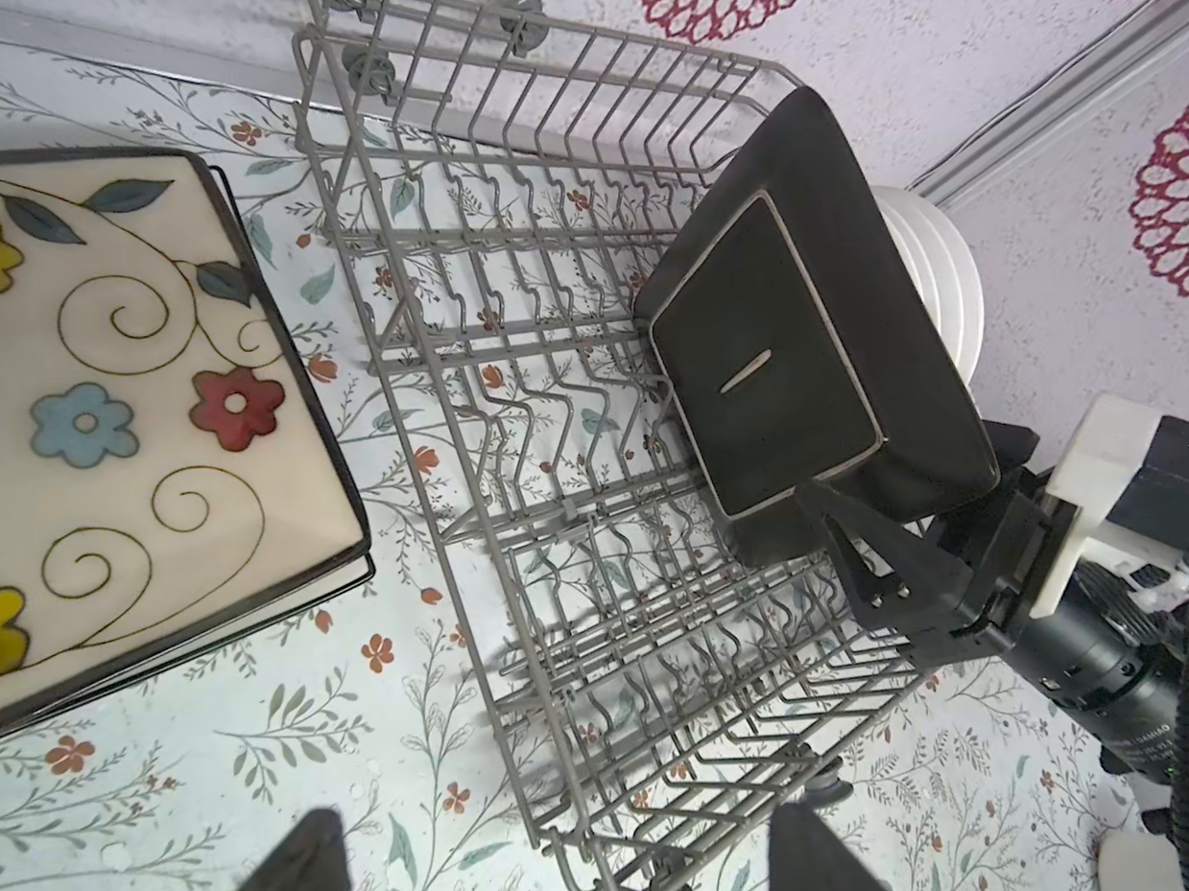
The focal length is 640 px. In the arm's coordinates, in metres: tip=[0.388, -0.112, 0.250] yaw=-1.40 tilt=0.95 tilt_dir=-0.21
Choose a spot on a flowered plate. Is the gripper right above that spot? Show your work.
Flowered plate: pixel (29, 485)
Going straight down, the gripper lands at: (308, 792)
Offset right in the image: about -0.124 m
Offset up in the image: about 0.107 m
Image right, in the arm's axes = (cos(yaw), sin(yaw)) = (cos(-1.40), sin(-1.40)) = (0.170, -0.985)
Image up, in the arm's axes = (-sin(yaw), cos(yaw)) = (0.985, 0.170)
Move = offset right * image right + offset up * image up = -0.124 * (0.170, -0.985) + 0.107 * (0.985, 0.170) = (0.084, 0.140) m
Goal = tip + move = (0.388, -0.112) + (0.084, 0.140) = (0.472, 0.028) m
Length of the move = sqrt(0.084^2 + 0.140^2) = 0.163 m
Lined up (within 0.02 m)? 0.163 >= 0.02, so no
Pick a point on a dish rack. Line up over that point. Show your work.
Dish rack: pixel (681, 681)
Going straight down, the gripper lands at: (308, 792)
Offset right in the image: about 0.211 m
Offset up in the image: about 0.054 m
Image right, in the arm's axes = (cos(yaw), sin(yaw)) = (cos(-1.40), sin(-1.40)) = (0.170, -0.985)
Image up, in the arm's axes = (-sin(yaw), cos(yaw)) = (0.985, 0.170)
Move = offset right * image right + offset up * image up = 0.211 * (0.170, -0.985) + 0.054 * (0.985, 0.170) = (0.089, -0.199) m
Goal = tip + move = (0.388, -0.112) + (0.089, -0.199) = (0.477, -0.311) m
Length of the move = sqrt(0.089^2 + (-0.199)^2) = 0.218 m
Already lined up (within 0.02 m)? 0.218 >= 0.02, so no
